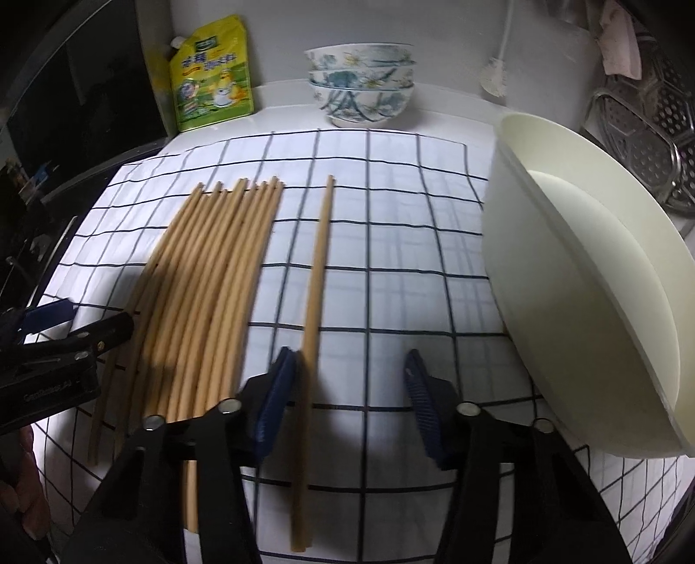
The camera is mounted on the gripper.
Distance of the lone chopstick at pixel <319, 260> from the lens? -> Close to 16 centimetres.
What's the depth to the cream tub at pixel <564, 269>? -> About 7 centimetres.
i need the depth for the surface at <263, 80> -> I'd estimate 28 centimetres.
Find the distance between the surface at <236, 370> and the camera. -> Close to 12 centimetres.
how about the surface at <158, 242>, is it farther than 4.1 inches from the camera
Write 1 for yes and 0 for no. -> 1
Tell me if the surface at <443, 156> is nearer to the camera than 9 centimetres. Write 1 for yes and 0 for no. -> 0
